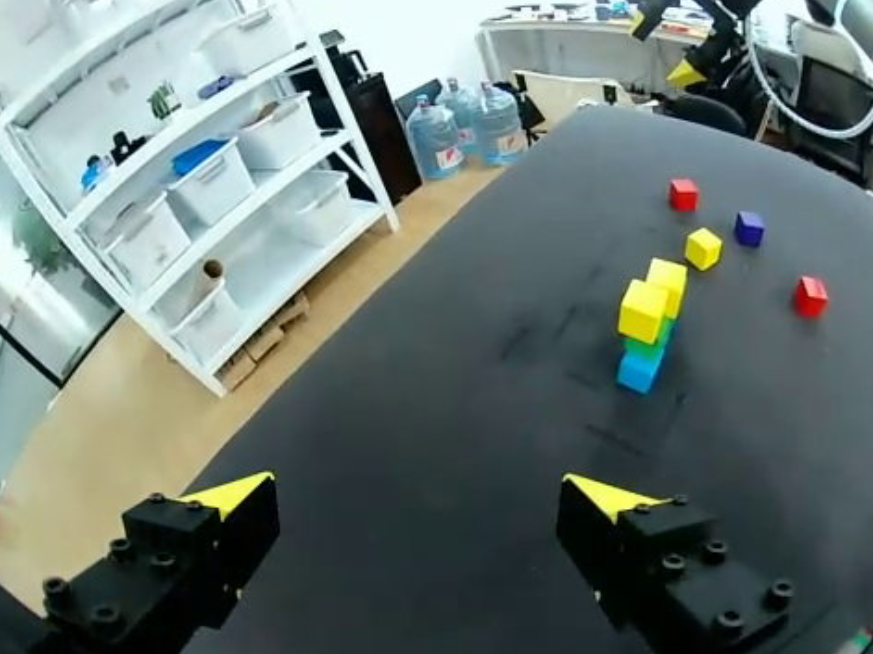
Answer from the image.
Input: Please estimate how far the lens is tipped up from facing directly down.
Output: 43 degrees.
